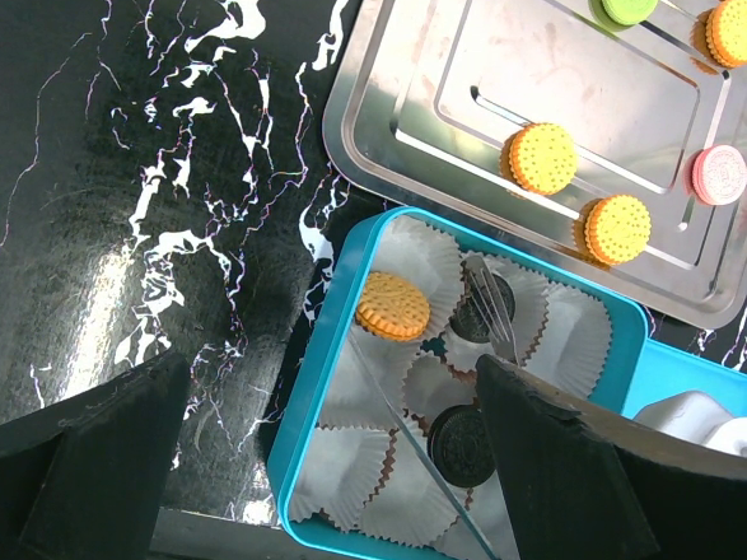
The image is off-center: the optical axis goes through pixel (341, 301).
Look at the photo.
### Starting at the gripper's fingertips, how far do you go along each camera axis (x right, y down, z forward) to get to the orange cookie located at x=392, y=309? Answer in centimetres as x, y, z.
3.1, -1.4, 13.4

